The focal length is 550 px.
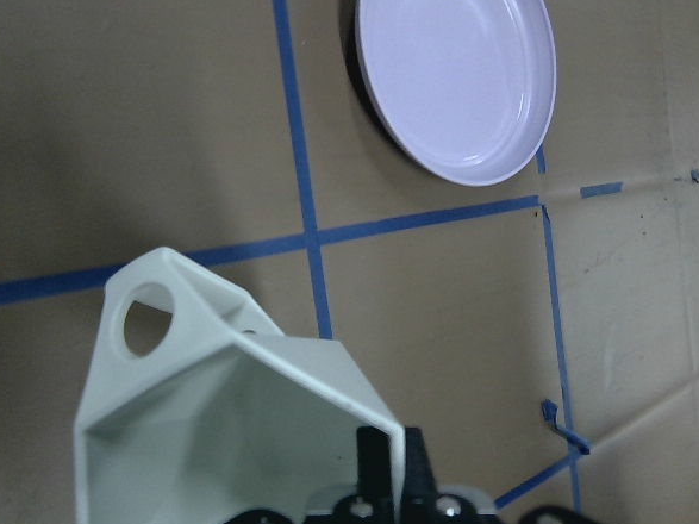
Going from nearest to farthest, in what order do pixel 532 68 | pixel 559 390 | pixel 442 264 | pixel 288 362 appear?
1. pixel 288 362
2. pixel 442 264
3. pixel 532 68
4. pixel 559 390

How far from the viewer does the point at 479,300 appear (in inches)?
17.10

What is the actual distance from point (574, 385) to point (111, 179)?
41.8 cm

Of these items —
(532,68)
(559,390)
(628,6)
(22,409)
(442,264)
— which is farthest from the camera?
(628,6)

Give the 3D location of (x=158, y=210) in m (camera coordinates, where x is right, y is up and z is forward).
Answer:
(-0.105, 0.029, 0.305)

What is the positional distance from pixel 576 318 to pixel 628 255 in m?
0.099

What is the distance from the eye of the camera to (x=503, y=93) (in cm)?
44.3

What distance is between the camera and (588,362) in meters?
0.508

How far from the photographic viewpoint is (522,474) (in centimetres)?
46.1

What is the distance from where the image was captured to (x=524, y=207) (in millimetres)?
462

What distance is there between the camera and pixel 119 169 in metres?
0.295

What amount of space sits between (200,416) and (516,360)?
1.065ft

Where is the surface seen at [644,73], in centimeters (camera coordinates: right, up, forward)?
(30.1, 19.3, 55.6)

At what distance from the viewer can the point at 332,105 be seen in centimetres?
36.1

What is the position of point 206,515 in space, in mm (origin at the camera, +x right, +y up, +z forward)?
(-48, -85, 186)

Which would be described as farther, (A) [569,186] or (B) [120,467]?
(A) [569,186]

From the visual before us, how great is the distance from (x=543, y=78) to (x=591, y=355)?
10.00 inches

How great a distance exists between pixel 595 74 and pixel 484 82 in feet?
0.504

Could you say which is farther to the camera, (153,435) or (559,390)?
(559,390)

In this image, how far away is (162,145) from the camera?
30.6 centimetres

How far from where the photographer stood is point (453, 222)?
419mm

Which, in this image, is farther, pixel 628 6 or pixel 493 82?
pixel 628 6

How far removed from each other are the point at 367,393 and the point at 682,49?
24.27 inches
